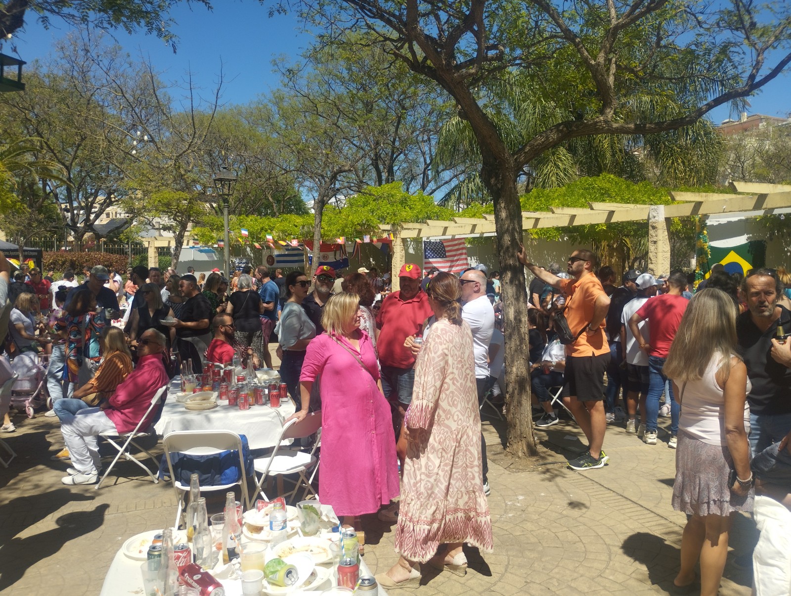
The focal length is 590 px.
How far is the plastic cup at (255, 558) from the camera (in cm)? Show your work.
Edge pixels: (253, 542), (253, 569)
True size ≈ 11.7 cm
Size in the image = 569 - 542 = 27 px
Distance = focal length × true size / size in the image = 590 × 11.7 / 27 = 255.7 cm
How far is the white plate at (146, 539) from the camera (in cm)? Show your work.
Edge pixels: (125, 557), (183, 530)
True size ≈ 28.9 cm
Size in the image = √((183 - 125)² + (557 - 530)²) = 64 px
Distance = focal length × true size / size in the image = 590 × 28.9 / 64 = 266.4 cm
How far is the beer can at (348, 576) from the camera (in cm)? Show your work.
Edge pixels: (349, 557), (349, 589)
True size ≈ 12.8 cm
Size in the image = 589 - 557 = 32 px
Distance = focal length × true size / size in the image = 590 × 12.8 / 32 = 236.0 cm
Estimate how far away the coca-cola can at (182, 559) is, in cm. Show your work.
Edge pixels: (180, 543), (180, 571)
True size ≈ 11.5 cm
Size in the image = 571 - 543 = 28 px
Distance = focal length × true size / size in the image = 590 × 11.5 / 28 = 242.3 cm
